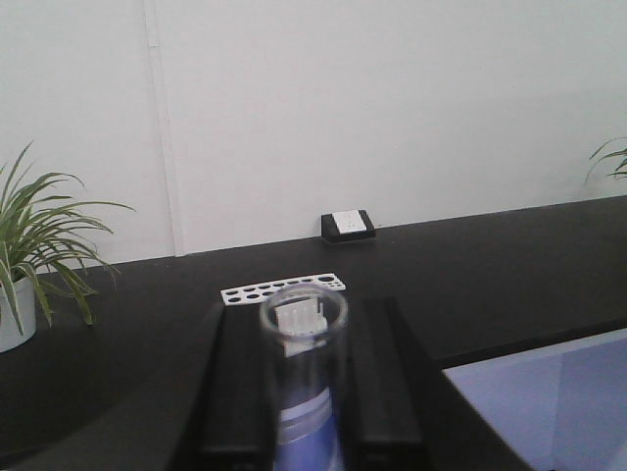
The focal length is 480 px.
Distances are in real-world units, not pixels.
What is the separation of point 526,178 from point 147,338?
1.344m

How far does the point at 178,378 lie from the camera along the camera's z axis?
0.280 feet

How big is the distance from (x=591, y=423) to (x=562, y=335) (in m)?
0.643

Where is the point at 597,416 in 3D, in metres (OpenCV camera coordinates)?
(0.783, 0.537, 1.295)

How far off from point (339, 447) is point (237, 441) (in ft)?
0.076

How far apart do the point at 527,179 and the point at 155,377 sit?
1.775 metres

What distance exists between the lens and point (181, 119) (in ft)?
4.239

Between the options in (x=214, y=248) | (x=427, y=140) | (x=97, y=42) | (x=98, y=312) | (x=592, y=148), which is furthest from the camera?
(x=592, y=148)

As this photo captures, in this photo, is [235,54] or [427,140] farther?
[427,140]

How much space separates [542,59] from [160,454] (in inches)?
70.15

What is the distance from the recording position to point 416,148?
1517 mm

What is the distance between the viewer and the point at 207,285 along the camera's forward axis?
114.6 cm

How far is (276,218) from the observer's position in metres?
1.434

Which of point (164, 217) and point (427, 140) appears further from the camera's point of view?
point (427, 140)

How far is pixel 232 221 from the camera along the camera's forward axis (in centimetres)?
139.7

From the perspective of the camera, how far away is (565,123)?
5.435 feet

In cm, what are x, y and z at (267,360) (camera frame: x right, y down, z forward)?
(-0.7, 2.8, 9.5)

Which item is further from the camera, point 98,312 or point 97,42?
point 97,42

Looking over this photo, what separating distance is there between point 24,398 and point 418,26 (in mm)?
1319

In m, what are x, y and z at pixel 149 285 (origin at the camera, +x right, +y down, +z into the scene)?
(-0.366, 0.169, 1.162)

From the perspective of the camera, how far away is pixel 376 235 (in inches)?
57.58

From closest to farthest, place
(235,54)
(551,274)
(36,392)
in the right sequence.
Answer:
(36,392)
(551,274)
(235,54)

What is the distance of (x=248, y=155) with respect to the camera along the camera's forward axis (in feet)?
4.484
